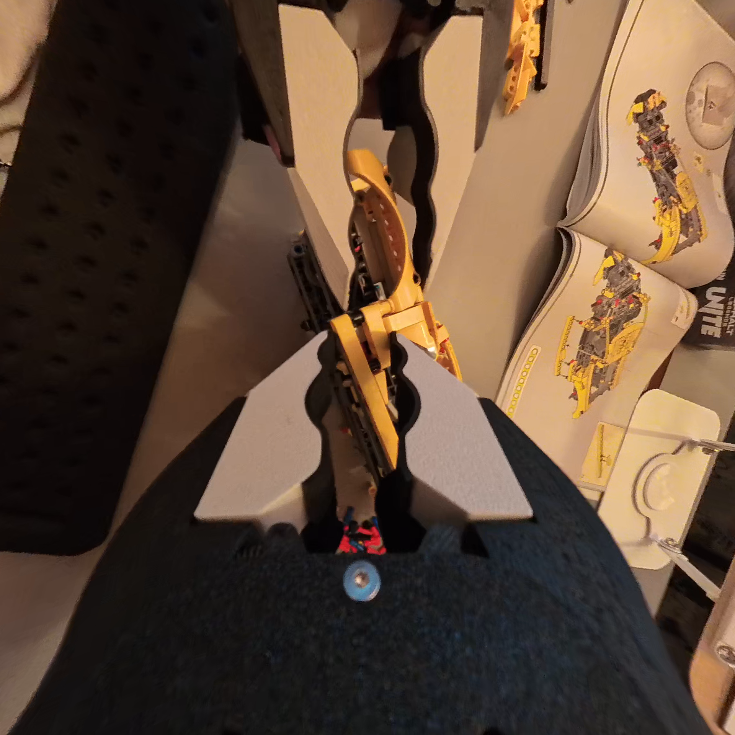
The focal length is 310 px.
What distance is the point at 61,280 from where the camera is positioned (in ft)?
0.62

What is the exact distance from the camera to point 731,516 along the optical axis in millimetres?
1522

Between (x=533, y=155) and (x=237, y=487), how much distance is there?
1.206 ft

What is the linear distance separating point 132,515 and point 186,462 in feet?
0.05

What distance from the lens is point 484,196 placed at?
0.929 ft

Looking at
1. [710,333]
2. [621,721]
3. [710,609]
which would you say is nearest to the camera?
[621,721]

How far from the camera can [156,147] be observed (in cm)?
19.5

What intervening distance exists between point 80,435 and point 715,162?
658 mm

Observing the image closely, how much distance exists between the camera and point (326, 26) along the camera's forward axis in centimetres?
9.8

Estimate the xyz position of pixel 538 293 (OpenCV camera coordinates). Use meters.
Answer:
(0.173, -0.075, 0.313)

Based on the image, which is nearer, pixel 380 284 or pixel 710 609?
pixel 380 284

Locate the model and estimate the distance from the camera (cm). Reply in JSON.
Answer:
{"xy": [381, 222], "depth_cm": 15.3}

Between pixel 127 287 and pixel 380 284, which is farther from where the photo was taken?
pixel 127 287

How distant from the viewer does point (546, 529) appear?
6.0 cm

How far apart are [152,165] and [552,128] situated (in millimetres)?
341

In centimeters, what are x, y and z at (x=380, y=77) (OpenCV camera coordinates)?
(0.6, -13.0, 13.9)

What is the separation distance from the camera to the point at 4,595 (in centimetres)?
22.1

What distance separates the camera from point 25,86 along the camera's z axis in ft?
0.60
